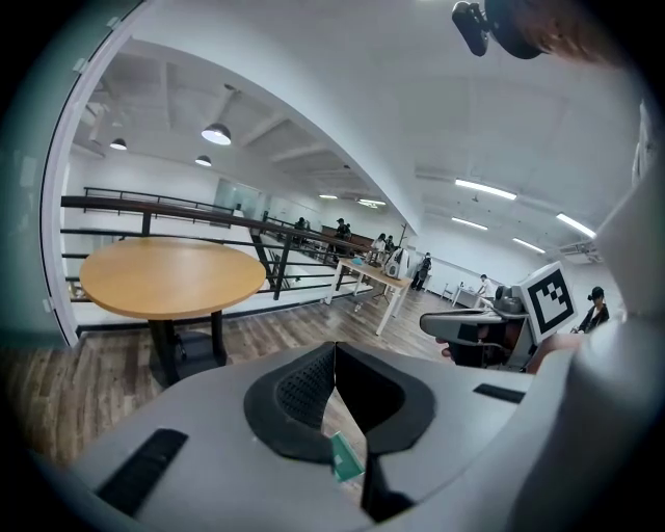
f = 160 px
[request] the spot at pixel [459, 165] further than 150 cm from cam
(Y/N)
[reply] Y.
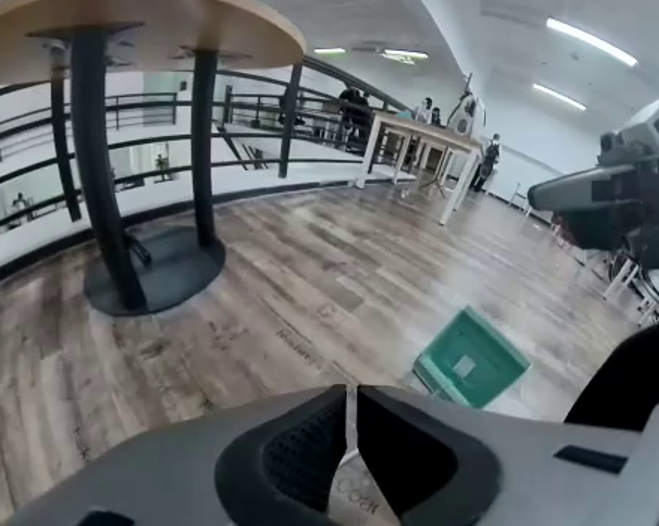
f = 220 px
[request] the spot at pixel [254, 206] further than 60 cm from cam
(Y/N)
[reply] Y.
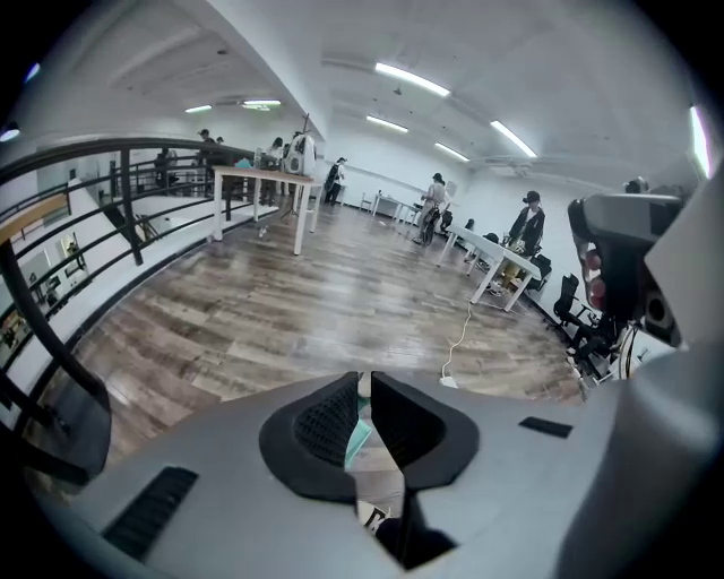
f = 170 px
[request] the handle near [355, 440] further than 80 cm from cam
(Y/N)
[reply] N.
